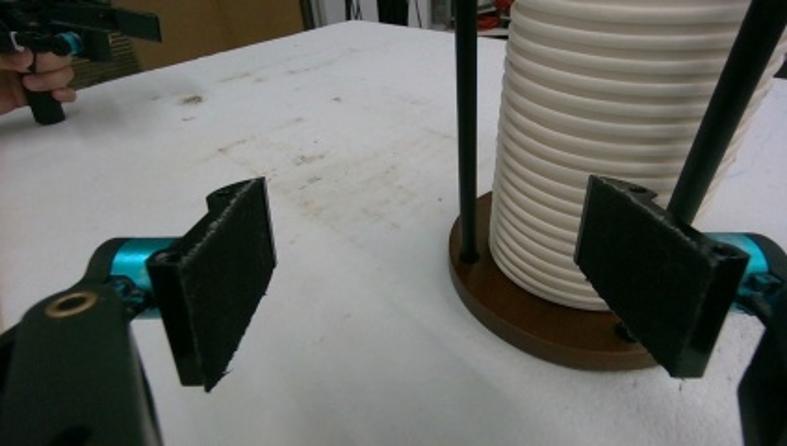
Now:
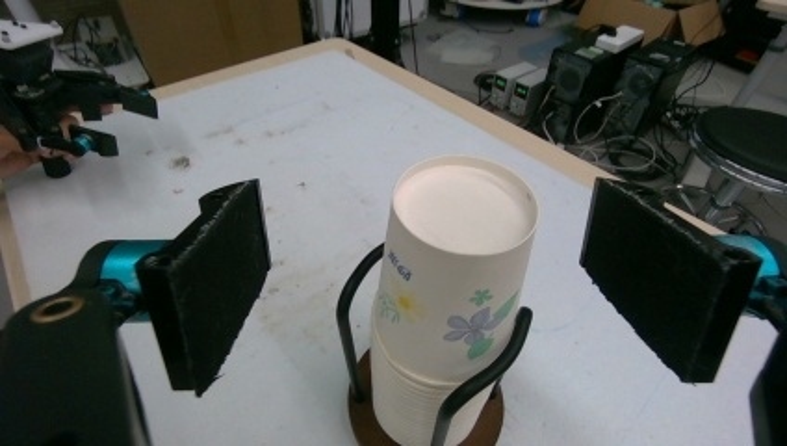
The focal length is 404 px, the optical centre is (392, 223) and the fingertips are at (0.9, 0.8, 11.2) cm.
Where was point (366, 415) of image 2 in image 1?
[486, 274]
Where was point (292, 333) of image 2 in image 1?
[346, 214]
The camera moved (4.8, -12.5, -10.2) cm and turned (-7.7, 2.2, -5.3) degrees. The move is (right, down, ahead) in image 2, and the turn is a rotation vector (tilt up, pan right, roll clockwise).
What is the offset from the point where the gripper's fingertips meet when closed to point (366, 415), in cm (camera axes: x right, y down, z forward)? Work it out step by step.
In image 1: (486, 274)
Lens distortion: small
Corrected for the turn = (486, 274) rotated by (7.7, -2.2, 5.3) degrees = (466, 227)
Disparity in y = 227 - 415 = -188 px
Pixels from centre = 227 - 223 = 4 px
Depth = (focal length * move down - pixels from centre * move ahead) / disparity = (404 * (-12.5) - 4 * (-10.2)) / (-188) = (-5050 - (-40.8)) / (-188) = -5009.2 / (-188) = 26.6 cm
Right of the camera = (x - centre x) * depth / focal length = (366 - 392) * 26.6 / 404 = -1.7 cm
Down from the camera = (y - centre y) * depth / focal length = (415 - 223) * 26.6 / 404 = 12.6 cm
Offset = (right, down, depth) - fingertips = (-1.7, 12.6, 26.6) - (0.9, 0.8, 11.2) = (-2.6, 11.8, 15.4) cm
Between the fingers? no
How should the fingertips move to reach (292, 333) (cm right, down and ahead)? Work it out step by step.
In image 1: (346, 214)
Lens distortion: small
Corrected for the turn = (346, 214) rotated by (7.7, -2.2, 5.3) degrees = (333, 154)
Disparity in y = 154 - 333 = -179 px
Pixels from centre = 154 - 223 = -69 px
Depth = (focal length * move down - pixels from centre * move ahead) / disparity = (404 * (-12.5) - (-69) * (-10.2)) / (-179) = (-5050 - 703.8) / (-179) = -5753.8 / (-179) = 32.1 cm
Right of the camera = (x - centre x) * depth / focal length = (292 - 392) * 32.1 / 404 = -7.9 cm
Down from the camera = (y - centre y) * depth / focal length = (333 - 223) * 32.1 / 404 = 8.7 cm
Offset = (right, down, depth) - fingertips = (-7.9, 8.7, 32.1) - (0.9, 0.8, 11.2) = (-8.8, 7.9, 20.9) cm
Between the fingers? no
